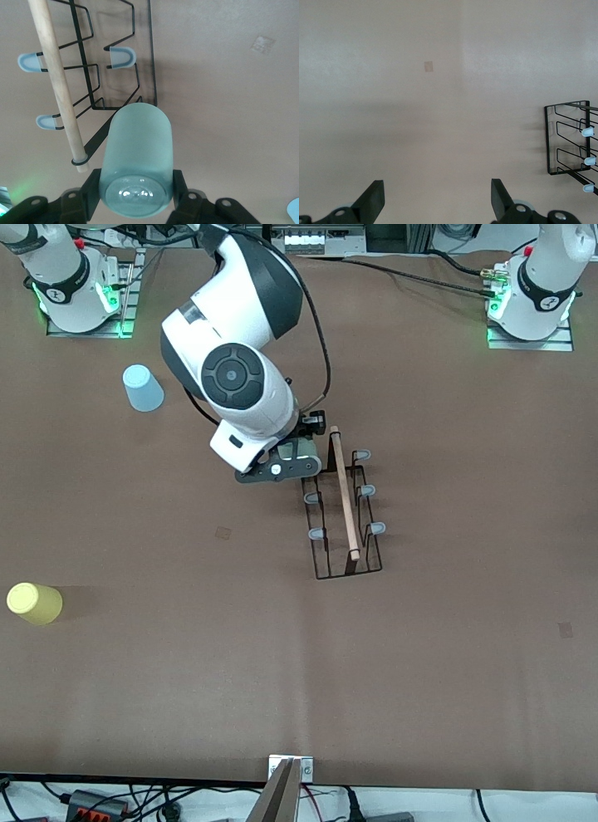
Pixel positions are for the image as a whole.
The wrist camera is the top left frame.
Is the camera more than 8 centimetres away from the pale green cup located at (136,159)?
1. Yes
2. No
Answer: 1
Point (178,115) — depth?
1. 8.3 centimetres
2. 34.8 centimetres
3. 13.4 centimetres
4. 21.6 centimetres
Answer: 2
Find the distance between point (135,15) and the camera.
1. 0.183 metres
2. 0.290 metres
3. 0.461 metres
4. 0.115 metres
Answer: 2
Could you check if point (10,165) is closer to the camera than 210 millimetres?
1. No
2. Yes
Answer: 1
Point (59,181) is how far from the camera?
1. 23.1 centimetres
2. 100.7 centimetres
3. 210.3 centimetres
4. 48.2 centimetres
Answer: 4
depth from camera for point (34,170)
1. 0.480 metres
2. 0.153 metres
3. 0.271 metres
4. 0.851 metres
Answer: 1
